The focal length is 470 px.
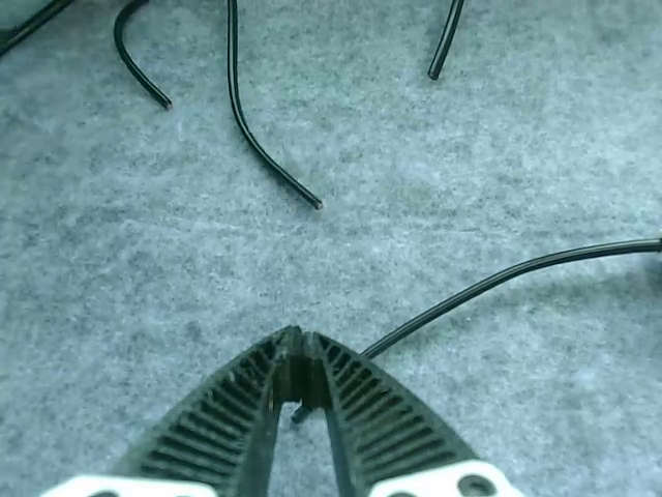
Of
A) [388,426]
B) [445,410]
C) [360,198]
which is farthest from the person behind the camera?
[360,198]

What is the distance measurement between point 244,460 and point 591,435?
0.108 meters

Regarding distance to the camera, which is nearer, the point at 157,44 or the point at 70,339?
the point at 70,339

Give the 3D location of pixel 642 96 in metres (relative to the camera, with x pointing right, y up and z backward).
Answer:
(0.124, 0.063, -0.193)

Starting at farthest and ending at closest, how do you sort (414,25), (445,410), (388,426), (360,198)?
(414,25)
(360,198)
(445,410)
(388,426)

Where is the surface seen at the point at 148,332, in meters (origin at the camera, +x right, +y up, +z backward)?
(-0.066, -0.028, -0.159)

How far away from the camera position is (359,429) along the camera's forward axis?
89mm

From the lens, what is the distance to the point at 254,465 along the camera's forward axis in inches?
3.40

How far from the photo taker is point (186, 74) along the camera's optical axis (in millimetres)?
212

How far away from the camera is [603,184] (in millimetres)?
175

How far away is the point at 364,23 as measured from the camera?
0.724 ft

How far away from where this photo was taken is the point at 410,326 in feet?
0.496

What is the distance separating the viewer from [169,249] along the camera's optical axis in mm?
173

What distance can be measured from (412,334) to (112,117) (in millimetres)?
156

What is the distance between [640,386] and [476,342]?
0.165 feet

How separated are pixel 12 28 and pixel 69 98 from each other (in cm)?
5.8

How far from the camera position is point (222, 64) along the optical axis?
8.38 inches

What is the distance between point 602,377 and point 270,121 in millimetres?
154

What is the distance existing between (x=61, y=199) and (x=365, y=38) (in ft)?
0.482

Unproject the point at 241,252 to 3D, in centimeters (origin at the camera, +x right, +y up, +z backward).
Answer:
(-3.7, -0.1, -17.1)

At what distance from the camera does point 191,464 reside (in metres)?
0.080

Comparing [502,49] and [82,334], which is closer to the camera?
[82,334]

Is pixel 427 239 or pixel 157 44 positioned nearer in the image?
pixel 427 239
